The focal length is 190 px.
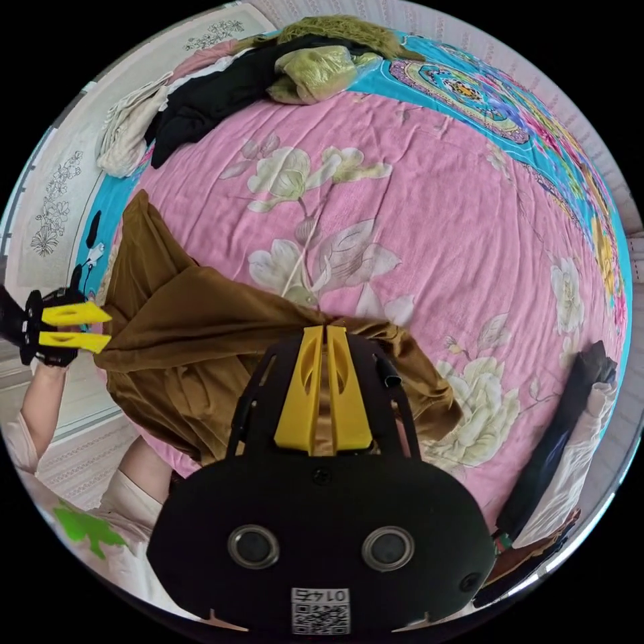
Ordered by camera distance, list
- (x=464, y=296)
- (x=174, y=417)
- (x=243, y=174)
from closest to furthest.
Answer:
(x=464, y=296) → (x=243, y=174) → (x=174, y=417)

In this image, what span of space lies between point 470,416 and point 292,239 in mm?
314

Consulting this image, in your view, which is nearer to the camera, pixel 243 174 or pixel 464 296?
pixel 464 296

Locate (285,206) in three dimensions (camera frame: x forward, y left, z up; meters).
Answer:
(0.195, 0.043, 0.146)

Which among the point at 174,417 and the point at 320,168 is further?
the point at 174,417

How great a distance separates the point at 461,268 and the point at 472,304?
4.1 cm

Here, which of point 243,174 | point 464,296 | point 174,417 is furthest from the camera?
point 174,417

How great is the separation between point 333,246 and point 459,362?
7.74 inches

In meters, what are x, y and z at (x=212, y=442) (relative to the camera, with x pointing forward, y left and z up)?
(0.222, 0.161, -0.167)

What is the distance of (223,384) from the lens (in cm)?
22.0

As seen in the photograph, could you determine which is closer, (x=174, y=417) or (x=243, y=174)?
(x=243, y=174)

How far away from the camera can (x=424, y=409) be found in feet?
0.622

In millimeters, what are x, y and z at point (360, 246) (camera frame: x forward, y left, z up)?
(189, -42, 89)

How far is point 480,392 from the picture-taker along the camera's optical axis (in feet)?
0.585

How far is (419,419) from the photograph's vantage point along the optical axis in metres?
0.189

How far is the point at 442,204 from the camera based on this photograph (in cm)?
16.0

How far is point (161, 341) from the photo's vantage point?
0.725ft

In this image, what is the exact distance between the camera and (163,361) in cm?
21.8

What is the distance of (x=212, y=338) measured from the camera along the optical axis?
8.25 inches

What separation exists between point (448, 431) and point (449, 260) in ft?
0.635

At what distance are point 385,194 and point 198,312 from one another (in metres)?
0.263

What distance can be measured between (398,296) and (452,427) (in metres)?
0.169

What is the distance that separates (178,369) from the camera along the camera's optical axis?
0.726 feet
